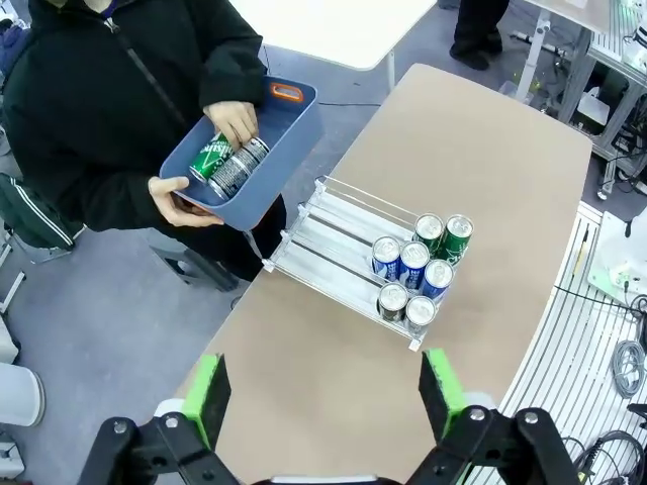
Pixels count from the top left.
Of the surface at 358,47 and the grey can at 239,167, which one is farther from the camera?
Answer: surface at 358,47
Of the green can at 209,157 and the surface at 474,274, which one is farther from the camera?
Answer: surface at 474,274
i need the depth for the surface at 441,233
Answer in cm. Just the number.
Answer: 64
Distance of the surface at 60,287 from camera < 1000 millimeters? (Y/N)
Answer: N
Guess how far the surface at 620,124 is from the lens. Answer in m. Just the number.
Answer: 1.35
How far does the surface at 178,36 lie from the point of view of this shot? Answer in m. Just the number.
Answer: 0.56
